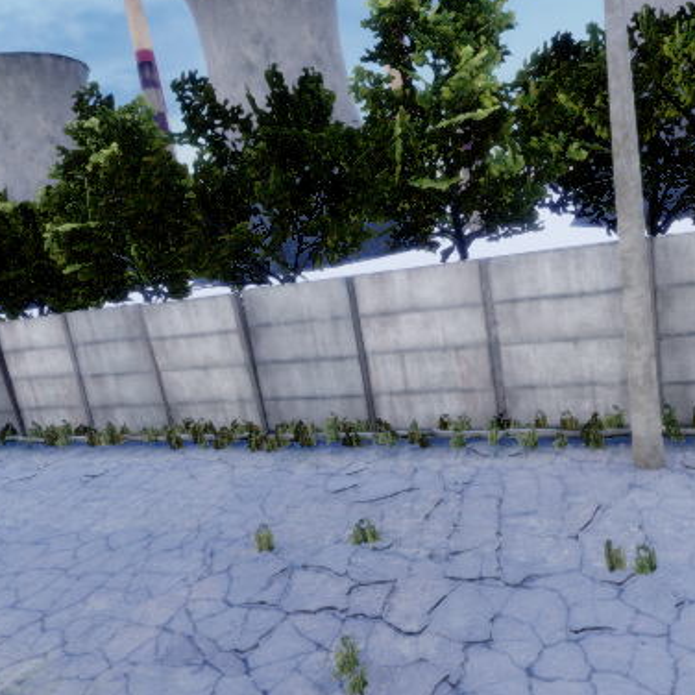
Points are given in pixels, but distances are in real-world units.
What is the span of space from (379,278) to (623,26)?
643cm

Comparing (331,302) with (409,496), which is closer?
(409,496)

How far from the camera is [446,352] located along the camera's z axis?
12869 millimetres

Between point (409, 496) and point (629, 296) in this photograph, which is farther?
point (409, 496)

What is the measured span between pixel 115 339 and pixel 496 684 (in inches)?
540

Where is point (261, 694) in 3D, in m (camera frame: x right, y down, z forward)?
(-0.93, 3.76, 6.49)

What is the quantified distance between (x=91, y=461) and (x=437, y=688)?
12140 mm

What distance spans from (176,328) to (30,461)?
18.6 feet

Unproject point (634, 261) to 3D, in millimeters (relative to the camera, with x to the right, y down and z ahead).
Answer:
(4557, -1365, 9244)

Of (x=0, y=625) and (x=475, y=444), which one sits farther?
(x=475, y=444)

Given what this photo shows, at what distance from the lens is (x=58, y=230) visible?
1961cm

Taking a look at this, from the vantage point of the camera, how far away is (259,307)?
14.5m

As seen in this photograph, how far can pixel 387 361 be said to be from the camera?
44.2 ft

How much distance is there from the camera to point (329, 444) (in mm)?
13778

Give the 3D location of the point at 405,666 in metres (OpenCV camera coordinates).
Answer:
(0.63, 3.41, 6.36)

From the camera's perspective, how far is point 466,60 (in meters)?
14.0

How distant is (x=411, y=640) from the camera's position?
274 inches

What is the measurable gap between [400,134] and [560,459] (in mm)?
7984

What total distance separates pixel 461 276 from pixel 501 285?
86cm

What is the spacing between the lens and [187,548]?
10106 millimetres

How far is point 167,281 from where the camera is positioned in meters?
19.5

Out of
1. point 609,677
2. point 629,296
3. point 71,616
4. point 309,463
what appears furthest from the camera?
point 309,463

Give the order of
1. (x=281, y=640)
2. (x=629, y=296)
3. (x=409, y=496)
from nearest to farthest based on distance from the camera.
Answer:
1. (x=281, y=640)
2. (x=629, y=296)
3. (x=409, y=496)
